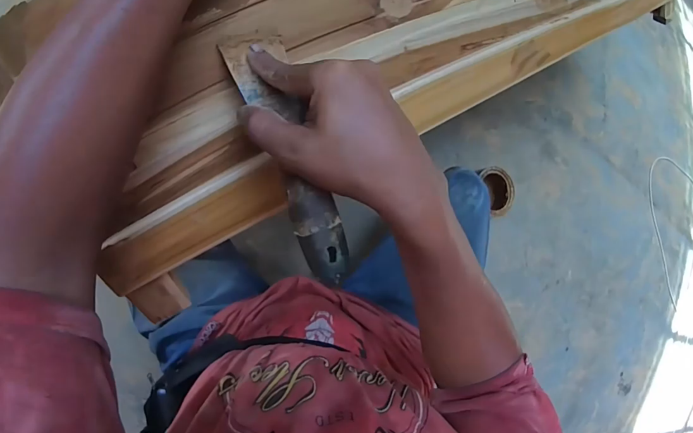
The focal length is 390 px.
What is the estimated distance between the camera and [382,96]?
22.0 cm

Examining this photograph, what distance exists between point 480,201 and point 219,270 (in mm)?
408

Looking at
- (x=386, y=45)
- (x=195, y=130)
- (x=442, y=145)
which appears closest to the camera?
(x=195, y=130)

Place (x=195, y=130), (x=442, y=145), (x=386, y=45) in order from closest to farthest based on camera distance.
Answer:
(x=195, y=130) < (x=386, y=45) < (x=442, y=145)

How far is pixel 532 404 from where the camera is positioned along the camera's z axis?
10.95 inches

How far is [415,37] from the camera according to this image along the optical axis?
32.8 cm

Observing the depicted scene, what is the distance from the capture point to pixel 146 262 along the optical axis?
30.3 cm

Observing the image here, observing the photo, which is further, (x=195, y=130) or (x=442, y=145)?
(x=442, y=145)

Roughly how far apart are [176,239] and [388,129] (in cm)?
20.1

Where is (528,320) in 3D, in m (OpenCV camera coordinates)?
(0.507, 0.283, 0.967)

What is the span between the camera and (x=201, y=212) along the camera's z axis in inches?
11.99

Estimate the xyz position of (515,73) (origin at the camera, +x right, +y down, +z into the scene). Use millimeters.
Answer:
(198, -161, 398)

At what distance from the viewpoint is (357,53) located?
30.7 centimetres

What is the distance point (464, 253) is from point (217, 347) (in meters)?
0.334

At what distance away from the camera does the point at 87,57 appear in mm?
128

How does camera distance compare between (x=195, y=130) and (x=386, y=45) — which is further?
(x=386, y=45)

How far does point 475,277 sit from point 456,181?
1.165 feet

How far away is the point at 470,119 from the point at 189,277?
0.757 meters

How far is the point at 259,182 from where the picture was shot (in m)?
0.318

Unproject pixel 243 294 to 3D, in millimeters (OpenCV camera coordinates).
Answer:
(-142, 110, 528)

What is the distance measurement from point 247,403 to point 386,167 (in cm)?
21.9

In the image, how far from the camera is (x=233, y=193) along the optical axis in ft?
1.020
